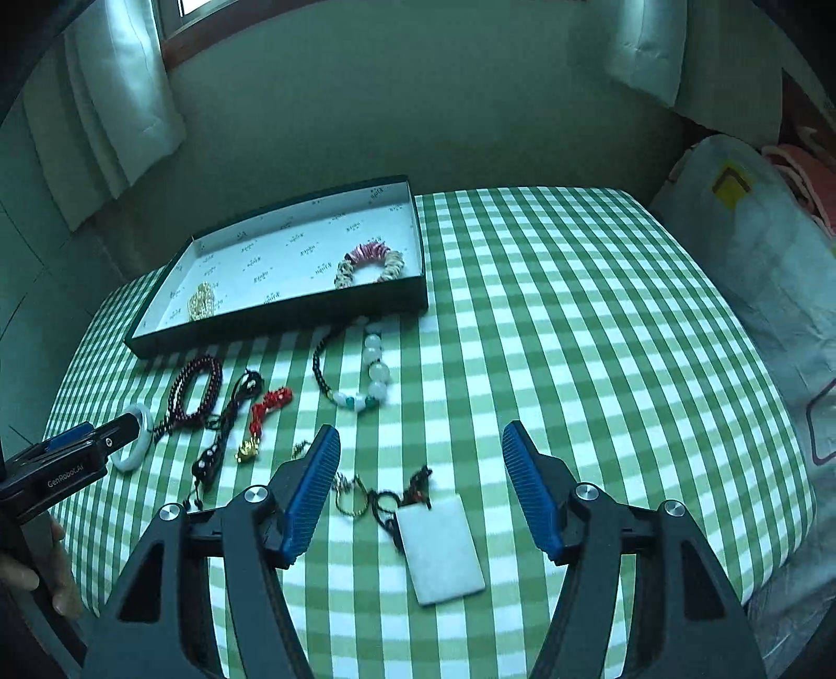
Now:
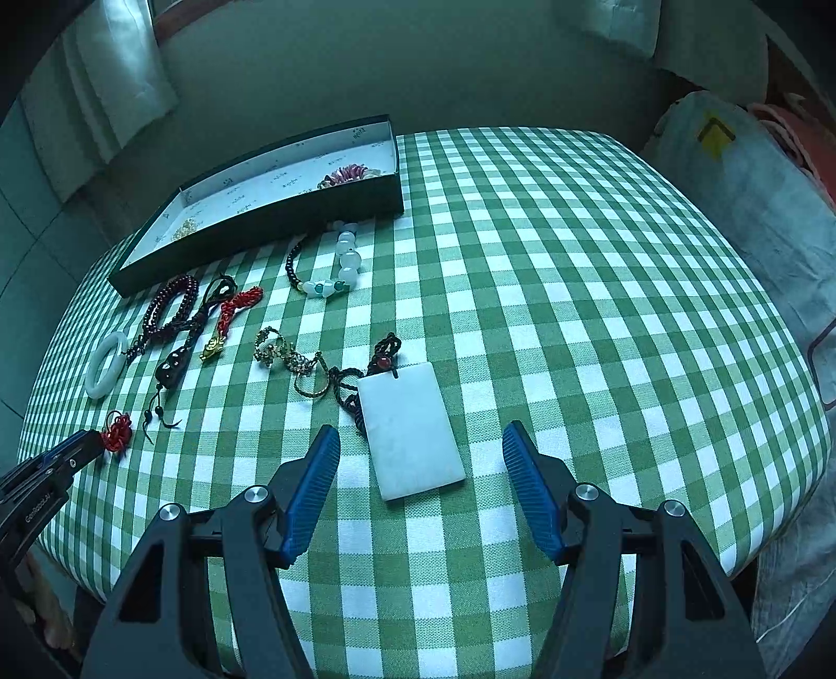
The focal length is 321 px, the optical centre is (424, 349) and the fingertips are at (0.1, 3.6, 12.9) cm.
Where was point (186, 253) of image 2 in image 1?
[206, 331]
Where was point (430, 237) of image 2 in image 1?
[455, 344]
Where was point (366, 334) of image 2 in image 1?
[398, 456]
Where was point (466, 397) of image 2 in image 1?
[487, 520]
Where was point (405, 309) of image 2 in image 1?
[433, 431]
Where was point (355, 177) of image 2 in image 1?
[375, 258]
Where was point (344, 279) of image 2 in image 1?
[374, 394]
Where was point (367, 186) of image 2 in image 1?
[392, 287]
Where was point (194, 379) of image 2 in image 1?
[231, 478]
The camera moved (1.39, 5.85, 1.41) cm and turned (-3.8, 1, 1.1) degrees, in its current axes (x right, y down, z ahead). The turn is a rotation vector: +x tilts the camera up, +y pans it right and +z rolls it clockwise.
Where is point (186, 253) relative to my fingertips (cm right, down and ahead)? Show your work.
Match in image 1: (206, 331)
Lens distortion: too large to triangulate
Estimated depth ≈ 21.7 cm
Right of the camera ≈ -21.2 cm
Down from the camera ≈ -8.5 cm
Offset = (right, down, depth) - fingertips = (-21.2, -8.5, 21.7) - (0.1, 3.6, 12.9) = (-21.3, -12.1, 8.8) cm
Between the fingers? no
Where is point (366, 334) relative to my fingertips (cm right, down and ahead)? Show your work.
Match in image 1: (398, 456)
Lens distortion: small
With the camera's turn undone = (398, 456) rotated by (3.8, -1, -1.1) degrees = (395, 433)
Shift in y = 433 - 334 = 99 px
Pixels from centre = 433 - 349 = 84 px
Depth = (focal length × move down - pixels from centre × move ahead) / shift = (321 × 5.85 - 84 × 1.41) / 99 = (1877.85 - 118.44) / 99 = 1759.41 / 99 = 17.8 cm
Right of the camera = (x - centre x) × depth / focal length = (366 - 424) × 17.8 / 321 = -3.2 cm
Down from the camera = (y - centre y) × depth / focal length = (334 - 349) × 17.8 / 321 = -0.8 cm
Offset = (right, down, depth) - fingertips = (-3.2, -0.8, 17.8) - (0.1, 3.6, 12.9) = (-3.3, -4.4, 4.9) cm
Between the fingers? no
